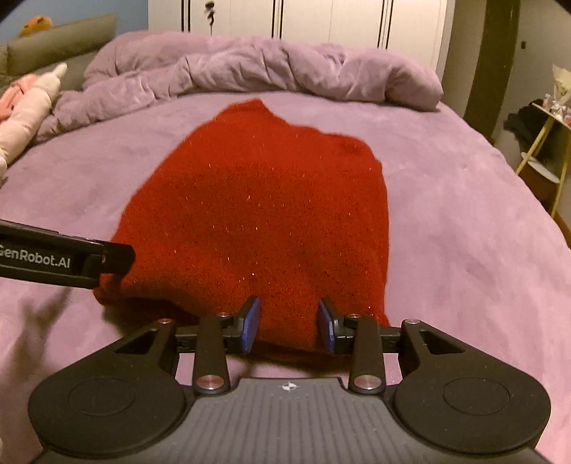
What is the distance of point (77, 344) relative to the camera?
6.11 inches

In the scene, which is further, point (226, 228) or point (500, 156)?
point (500, 156)

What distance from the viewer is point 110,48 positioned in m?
0.864

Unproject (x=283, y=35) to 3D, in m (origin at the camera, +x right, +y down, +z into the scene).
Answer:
(-0.048, -1.538, 1.540)

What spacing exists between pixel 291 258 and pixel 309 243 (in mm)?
15

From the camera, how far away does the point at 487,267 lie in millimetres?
237

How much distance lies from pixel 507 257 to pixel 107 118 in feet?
3.235

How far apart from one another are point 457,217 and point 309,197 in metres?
0.237

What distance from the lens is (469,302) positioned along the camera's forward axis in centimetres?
20.5

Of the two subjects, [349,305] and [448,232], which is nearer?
[349,305]

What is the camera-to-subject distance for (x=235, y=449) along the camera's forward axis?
0.120 feet

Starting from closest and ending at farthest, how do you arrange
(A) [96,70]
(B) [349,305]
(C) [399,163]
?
(B) [349,305] → (C) [399,163] → (A) [96,70]

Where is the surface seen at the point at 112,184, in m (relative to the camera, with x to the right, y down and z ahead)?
(-0.276, -0.089, 0.341)

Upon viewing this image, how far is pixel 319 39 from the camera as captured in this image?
59.96 inches

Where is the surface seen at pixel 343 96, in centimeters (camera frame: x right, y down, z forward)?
(16.0, -43.3, 69.5)

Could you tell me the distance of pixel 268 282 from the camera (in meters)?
0.156

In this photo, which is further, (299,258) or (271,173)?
(271,173)

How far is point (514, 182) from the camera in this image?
0.410 meters

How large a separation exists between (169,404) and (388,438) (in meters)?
0.046

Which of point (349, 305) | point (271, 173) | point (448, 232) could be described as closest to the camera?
point (349, 305)

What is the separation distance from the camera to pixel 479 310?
0.197m

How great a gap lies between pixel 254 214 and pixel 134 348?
0.118 metres

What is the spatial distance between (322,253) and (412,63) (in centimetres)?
78.5
